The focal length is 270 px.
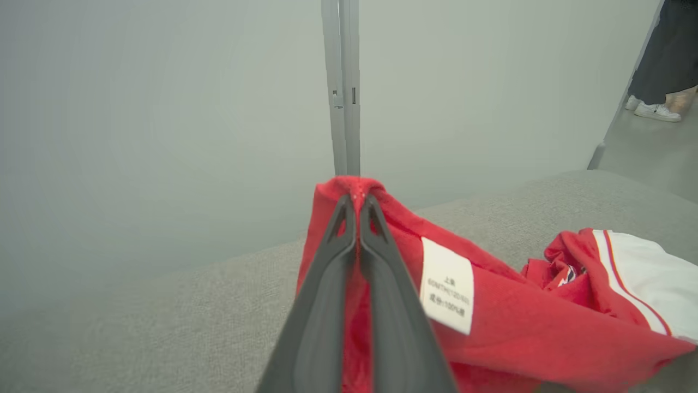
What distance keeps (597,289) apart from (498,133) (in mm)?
652

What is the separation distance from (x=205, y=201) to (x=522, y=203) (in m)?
0.616

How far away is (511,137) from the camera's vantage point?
78.0cm

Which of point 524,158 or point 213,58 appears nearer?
point 213,58

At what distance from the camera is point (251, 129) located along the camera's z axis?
21.31 inches

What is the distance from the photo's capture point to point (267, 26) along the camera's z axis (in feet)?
1.525

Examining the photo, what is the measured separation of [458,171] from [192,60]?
2.312ft

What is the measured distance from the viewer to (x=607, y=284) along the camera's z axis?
0.208 meters

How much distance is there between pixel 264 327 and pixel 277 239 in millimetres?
450

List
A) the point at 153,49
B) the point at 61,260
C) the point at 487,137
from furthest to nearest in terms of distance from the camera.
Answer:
1. the point at 487,137
2. the point at 61,260
3. the point at 153,49

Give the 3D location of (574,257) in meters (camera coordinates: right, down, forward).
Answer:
(0.214, 0.064, 0.244)

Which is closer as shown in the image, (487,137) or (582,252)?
(582,252)

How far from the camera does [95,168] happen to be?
0.485 m

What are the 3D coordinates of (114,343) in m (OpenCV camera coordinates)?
(-0.217, 0.144, 0.237)

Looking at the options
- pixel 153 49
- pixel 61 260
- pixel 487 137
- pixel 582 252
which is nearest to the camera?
pixel 582 252

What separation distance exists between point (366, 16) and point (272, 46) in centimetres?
19.3

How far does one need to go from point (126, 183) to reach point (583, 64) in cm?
118.2

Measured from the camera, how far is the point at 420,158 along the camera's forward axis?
724mm

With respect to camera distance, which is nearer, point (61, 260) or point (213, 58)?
point (213, 58)

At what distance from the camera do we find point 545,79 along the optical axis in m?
0.718

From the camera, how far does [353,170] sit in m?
0.668

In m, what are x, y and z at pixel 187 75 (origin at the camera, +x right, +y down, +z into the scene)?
(-0.282, -0.201, 0.462)

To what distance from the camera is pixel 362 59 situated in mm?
555
